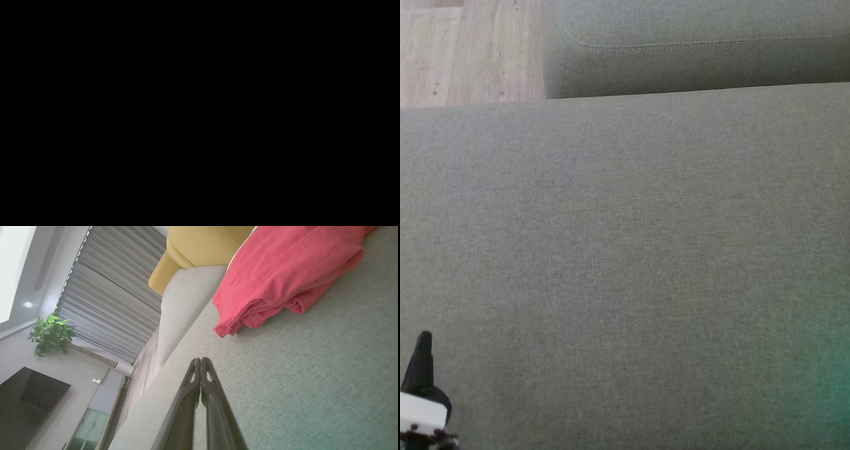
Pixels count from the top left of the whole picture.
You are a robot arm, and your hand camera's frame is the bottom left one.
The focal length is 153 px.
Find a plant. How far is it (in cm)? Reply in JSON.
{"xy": [51, 334], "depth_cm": 283.2}
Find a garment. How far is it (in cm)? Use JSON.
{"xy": [286, 273], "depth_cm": 13.9}
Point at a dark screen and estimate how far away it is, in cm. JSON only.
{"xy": [28, 404], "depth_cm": 195.9}
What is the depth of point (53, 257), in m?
2.772
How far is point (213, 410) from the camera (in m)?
0.068
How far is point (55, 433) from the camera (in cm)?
194.6
